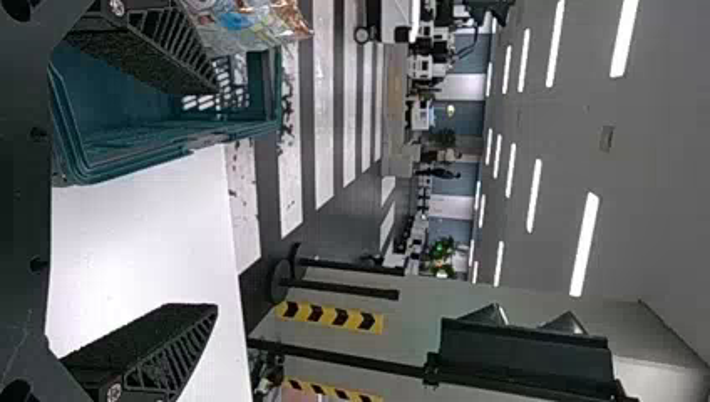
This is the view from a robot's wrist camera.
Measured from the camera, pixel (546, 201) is 545.0 centimeters away.
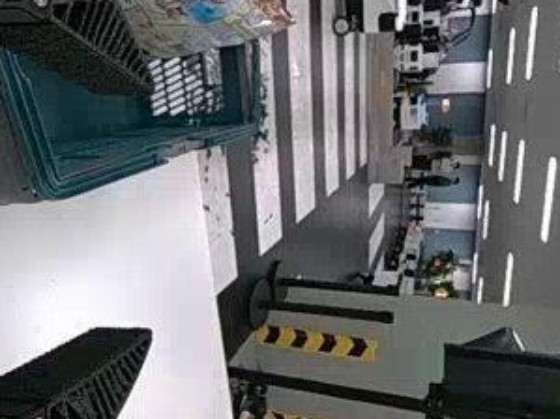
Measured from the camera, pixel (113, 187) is 48.5 centimeters away.
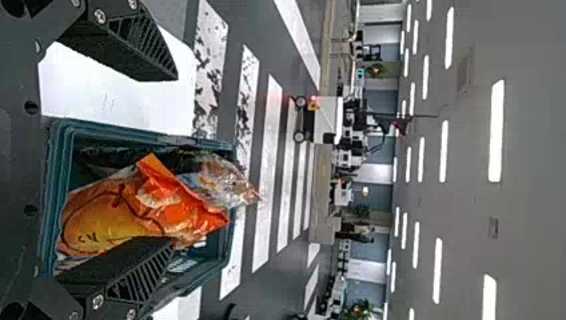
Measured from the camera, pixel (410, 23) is 1173.6 centimeters away.
